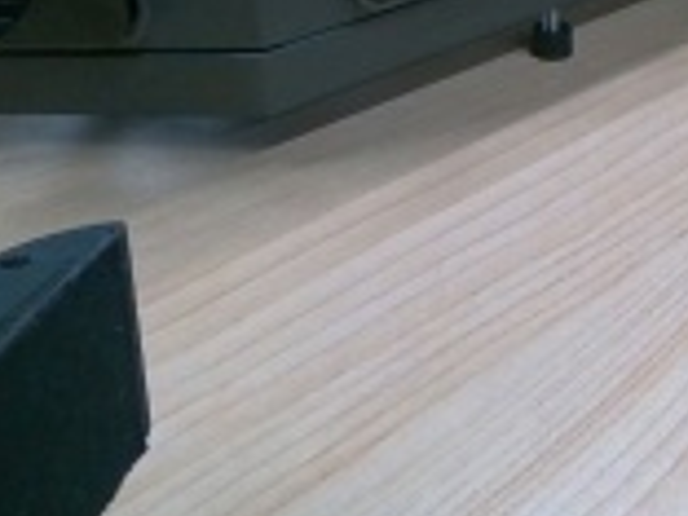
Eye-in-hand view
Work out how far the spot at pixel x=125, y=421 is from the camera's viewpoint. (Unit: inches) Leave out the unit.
4
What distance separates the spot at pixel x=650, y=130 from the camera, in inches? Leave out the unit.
11
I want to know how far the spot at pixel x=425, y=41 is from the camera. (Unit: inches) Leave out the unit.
11
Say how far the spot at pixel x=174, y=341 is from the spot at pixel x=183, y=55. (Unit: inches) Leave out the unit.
3
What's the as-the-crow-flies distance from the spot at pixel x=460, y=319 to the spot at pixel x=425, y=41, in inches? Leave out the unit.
4
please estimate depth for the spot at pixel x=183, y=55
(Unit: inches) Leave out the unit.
10
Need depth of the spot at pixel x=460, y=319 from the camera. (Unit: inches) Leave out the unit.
8
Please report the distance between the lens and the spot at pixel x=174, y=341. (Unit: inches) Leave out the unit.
9
